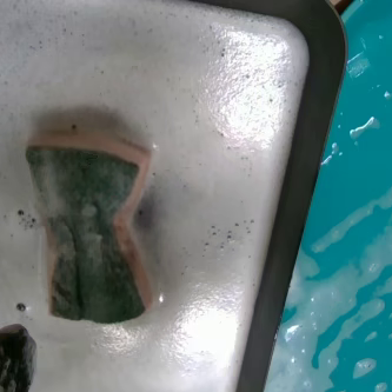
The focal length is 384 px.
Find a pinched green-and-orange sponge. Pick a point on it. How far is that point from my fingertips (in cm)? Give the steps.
Where the fingertips would meet: pixel (214, 348), depth: about 9.5 cm
Pinched green-and-orange sponge: pixel (91, 230), depth: about 17.7 cm
Ahead = object depth - fingertip depth = 17.7 - 9.5 = 8.2 cm
Right of the fingertips: about -5.8 cm
Down from the fingertips: about -2.6 cm
Straight-line distance = sqrt(ahead^2 + right^2 + down^2) = sqrt(8.2^2 + (-5.8)^2 + (-2.6)^2) = 10.4 cm
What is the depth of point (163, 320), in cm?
21.8
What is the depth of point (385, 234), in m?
0.218
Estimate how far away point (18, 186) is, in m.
0.189
